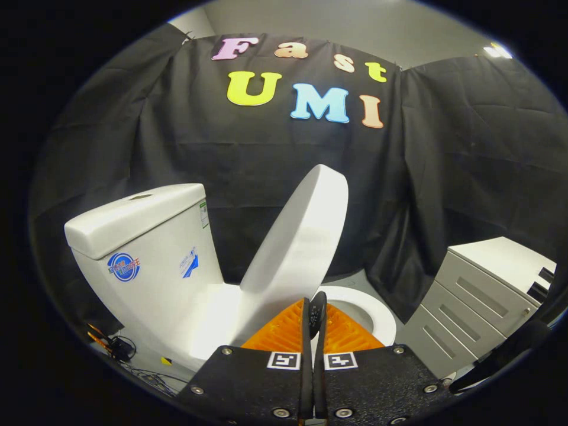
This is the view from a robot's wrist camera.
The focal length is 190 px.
more distant of the white toilet at (169, 278) / point (412, 180): Point (412, 180)
more distant of point (370, 164) / point (456, 298): Point (370, 164)
more distant of point (181, 191) / point (384, 99): Point (384, 99)
point (181, 191) / the white toilet at (169, 278) distance: 17.0 centimeters
measured depth of point (362, 126): 104.2 centimeters
distance from camera to point (355, 146): 105.2 centimeters
measured distance point (362, 126) to point (384, 99): 38.8 centimeters
distance from point (456, 298) to point (412, 180): 87.4 centimeters
